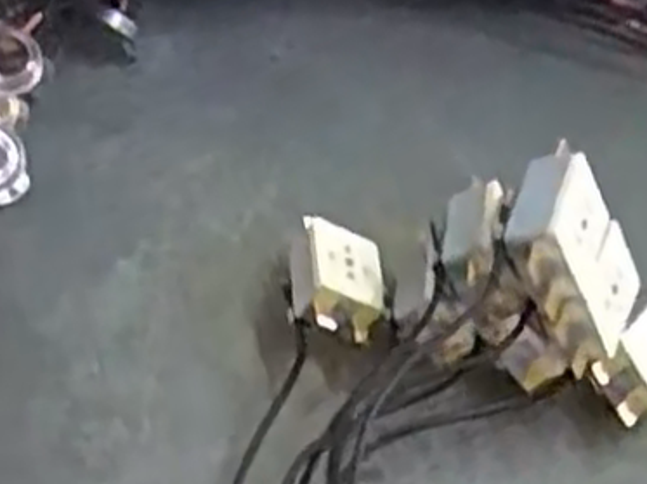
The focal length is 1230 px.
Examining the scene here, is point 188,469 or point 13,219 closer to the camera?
point 188,469

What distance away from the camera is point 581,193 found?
37.2cm

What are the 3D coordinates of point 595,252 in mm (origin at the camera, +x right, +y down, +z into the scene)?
(82, 3, 373)

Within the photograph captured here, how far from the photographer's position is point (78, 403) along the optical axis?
0.399 meters

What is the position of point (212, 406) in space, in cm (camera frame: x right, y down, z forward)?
(-3.6, 5.4, 40.3)

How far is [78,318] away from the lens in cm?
43.0

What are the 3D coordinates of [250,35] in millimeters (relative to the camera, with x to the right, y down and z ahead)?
(-33, -94, 560)

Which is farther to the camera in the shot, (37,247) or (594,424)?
(37,247)

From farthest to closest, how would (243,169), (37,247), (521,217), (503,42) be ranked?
1. (503,42)
2. (243,169)
3. (37,247)
4. (521,217)

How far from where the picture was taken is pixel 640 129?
20.93 inches

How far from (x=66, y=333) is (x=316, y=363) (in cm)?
8.8

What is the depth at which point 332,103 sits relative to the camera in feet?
1.716

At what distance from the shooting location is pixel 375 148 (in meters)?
0.511

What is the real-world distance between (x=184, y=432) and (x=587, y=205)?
0.479ft

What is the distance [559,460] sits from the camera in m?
0.399

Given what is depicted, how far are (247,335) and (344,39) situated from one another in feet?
0.586

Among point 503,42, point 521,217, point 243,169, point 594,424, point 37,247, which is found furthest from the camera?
point 503,42

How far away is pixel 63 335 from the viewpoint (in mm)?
424

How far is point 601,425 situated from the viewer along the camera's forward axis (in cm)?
40.7

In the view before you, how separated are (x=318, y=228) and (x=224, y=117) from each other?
0.116 metres

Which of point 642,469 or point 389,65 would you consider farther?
point 389,65

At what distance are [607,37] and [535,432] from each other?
220 mm

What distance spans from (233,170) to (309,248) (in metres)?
0.088
